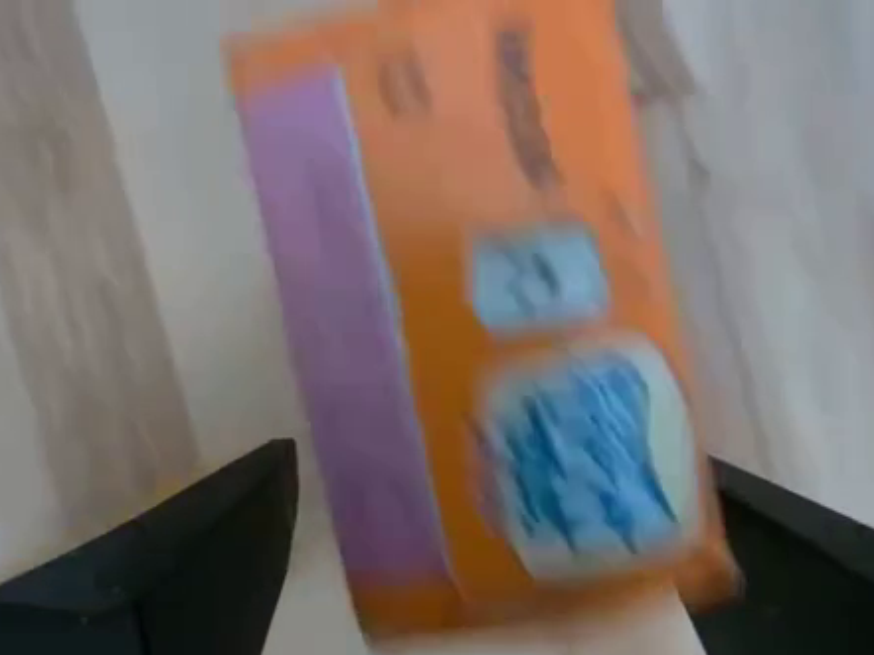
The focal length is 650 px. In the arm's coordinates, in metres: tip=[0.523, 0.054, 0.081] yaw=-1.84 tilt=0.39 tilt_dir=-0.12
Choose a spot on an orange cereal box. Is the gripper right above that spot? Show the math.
Orange cereal box: pixel (487, 315)
Spot straight below the gripper: (474, 469)
Gap right in the image ≈ 0.000 m
Gap up in the image ≈ 0.022 m
Image right, in the arm's axes = (cos(yaw), sin(yaw)) = (cos(-1.84), sin(-1.84)) = (-0.266, -0.964)
Image up, in the arm's axes = (-sin(yaw), cos(yaw)) = (0.964, -0.266)
Move = gap right · image right + gap up · image up = 0.000 · (-0.266, -0.964) + 0.022 · (0.964, -0.266) = (0.021, -0.006) m
New position = tip + move = (0.523, 0.054) + (0.021, -0.006) = (0.544, 0.048) m
Length of the move = √(0.021² + (-0.006)²) = 0.022 m
Lined up (within 0.02 m)? 0.022 ≥ 0.02, so no
